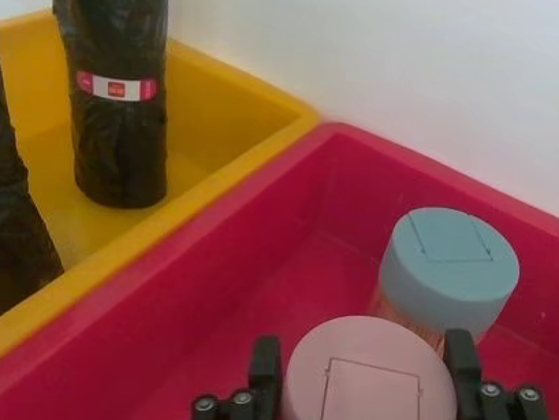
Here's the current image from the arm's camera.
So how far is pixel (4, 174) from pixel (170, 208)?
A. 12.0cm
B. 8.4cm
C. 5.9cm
C.
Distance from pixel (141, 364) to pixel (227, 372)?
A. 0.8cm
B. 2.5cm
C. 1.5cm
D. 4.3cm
D.
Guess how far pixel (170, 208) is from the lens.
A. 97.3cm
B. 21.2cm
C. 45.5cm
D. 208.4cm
B.
